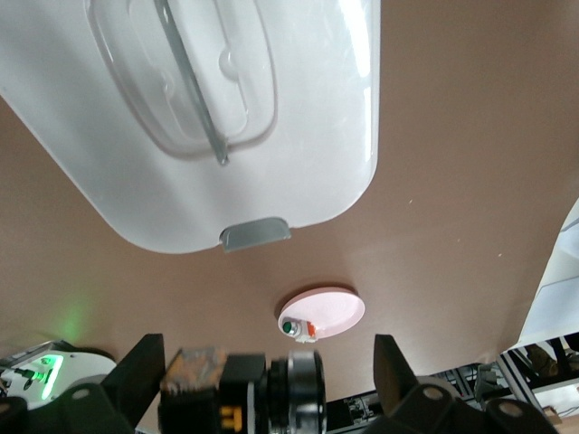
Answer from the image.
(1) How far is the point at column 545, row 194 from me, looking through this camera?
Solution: 0.588m.
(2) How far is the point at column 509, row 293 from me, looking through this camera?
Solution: 0.826m.
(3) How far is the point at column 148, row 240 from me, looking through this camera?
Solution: 0.307m.
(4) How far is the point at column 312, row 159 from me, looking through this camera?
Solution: 0.276m.
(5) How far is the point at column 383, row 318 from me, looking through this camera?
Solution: 0.811m.
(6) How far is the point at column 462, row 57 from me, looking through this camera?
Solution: 0.395m.
